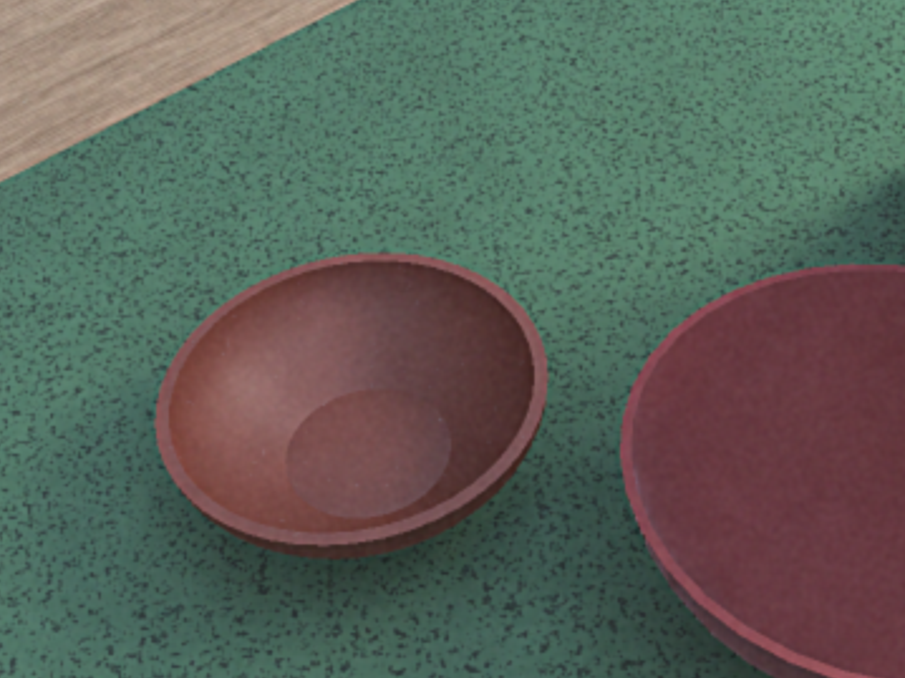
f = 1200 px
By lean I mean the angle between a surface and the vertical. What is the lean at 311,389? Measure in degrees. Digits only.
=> 59
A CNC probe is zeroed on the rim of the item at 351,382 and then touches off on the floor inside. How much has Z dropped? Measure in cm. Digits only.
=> 3
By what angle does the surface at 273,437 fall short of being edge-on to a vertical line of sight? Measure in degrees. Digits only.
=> 60
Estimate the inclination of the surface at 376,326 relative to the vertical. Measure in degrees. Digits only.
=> 48
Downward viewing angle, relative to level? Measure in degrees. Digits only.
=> 45
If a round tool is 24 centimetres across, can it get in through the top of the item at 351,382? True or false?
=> False
